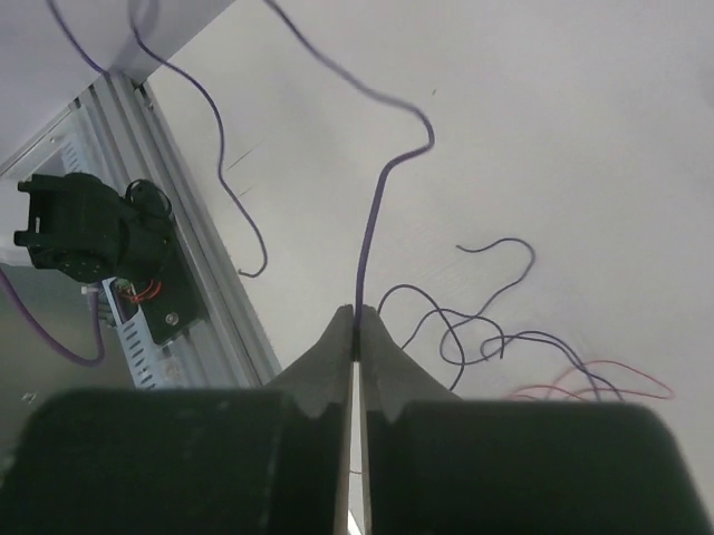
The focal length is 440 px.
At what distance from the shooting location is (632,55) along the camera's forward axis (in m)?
0.380

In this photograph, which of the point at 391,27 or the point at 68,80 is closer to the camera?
the point at 391,27

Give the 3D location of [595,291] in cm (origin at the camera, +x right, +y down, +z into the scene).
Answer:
(18.7, 2.4, 34.9)

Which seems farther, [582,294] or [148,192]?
[148,192]

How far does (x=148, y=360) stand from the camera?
47.1 centimetres

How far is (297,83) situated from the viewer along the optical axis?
1.597 ft

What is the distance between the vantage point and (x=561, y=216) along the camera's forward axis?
36.9 centimetres

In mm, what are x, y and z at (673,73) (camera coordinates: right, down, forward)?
(260, -158, 366)

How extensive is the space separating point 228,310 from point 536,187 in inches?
12.74

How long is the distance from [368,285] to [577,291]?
7.02 inches

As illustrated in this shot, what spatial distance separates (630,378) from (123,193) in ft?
1.883

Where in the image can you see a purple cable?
(376, 212)

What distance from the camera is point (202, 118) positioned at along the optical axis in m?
0.525

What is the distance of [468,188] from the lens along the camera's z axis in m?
0.400

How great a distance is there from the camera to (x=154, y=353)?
18.52 inches

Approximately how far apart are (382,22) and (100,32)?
386mm

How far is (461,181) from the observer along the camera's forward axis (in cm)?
40.4

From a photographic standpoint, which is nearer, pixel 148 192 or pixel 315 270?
pixel 315 270
